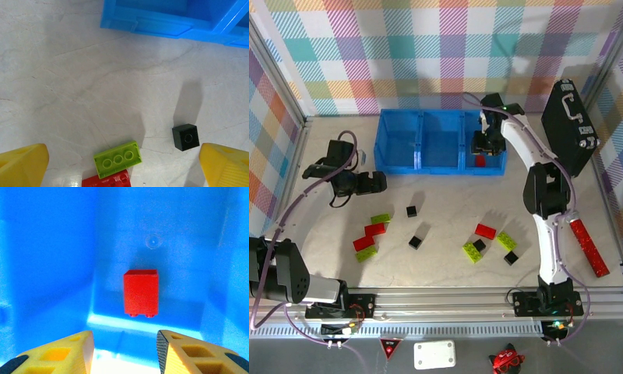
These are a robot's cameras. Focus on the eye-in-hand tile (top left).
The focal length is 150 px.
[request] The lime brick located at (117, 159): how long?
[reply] Approx. 64 mm.
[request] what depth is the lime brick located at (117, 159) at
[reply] Approx. 213 mm.
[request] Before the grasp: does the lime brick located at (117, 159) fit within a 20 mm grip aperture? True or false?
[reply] False.
